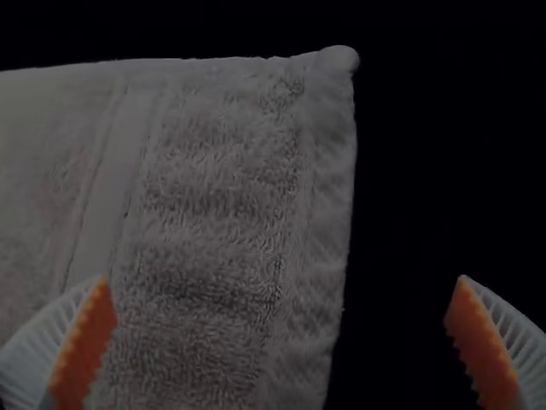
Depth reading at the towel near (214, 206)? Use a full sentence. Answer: In camera coordinates, the towel near (214, 206) has a depth of 135 mm.
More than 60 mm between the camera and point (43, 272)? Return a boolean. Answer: true
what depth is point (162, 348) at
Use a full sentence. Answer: Point (162, 348) appears at a camera distance of 121 mm.
